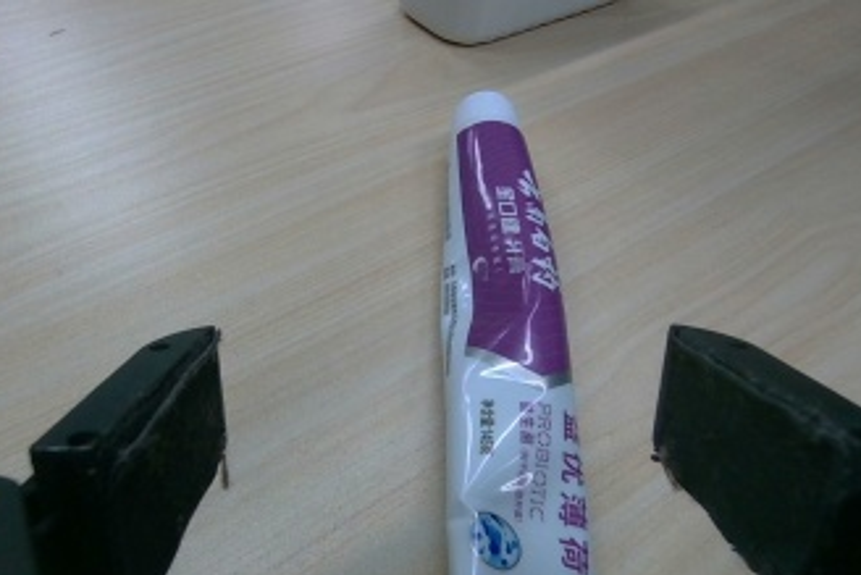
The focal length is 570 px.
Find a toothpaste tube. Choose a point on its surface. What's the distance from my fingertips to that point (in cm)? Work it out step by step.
Where the fingertips would meet: pixel (445, 353), depth ≈ 11.4 cm
Toothpaste tube: pixel (518, 515), depth ≈ 12.8 cm
Forward = object depth - fingertip depth = 12.8 - 11.4 = 1.4 cm
Right of the fingertips ≈ 1.8 cm
Down from the fingertips ≈ 3.8 cm
Total distance = √(forward² + right² + down²) = √(1.4² + 1.8² + 3.8²) = 4.4 cm
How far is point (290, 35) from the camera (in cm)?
30.9
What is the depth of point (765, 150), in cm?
25.6
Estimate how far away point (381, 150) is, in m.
0.25
